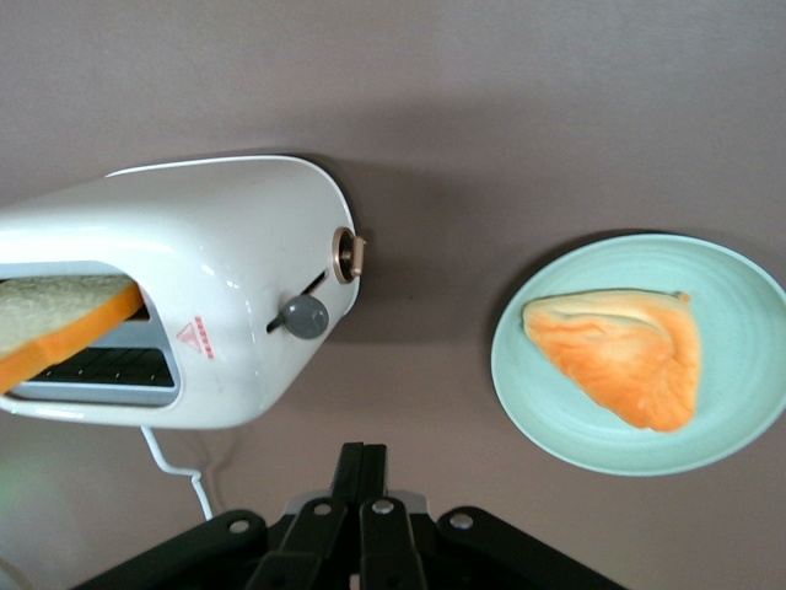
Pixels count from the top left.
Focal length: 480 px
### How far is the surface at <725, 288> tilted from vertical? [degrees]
78°

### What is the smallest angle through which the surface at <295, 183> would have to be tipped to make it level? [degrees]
87°

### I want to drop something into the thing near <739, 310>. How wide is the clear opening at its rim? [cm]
19.1 cm

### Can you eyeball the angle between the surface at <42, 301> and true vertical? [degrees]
5°

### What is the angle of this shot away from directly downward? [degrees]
28°

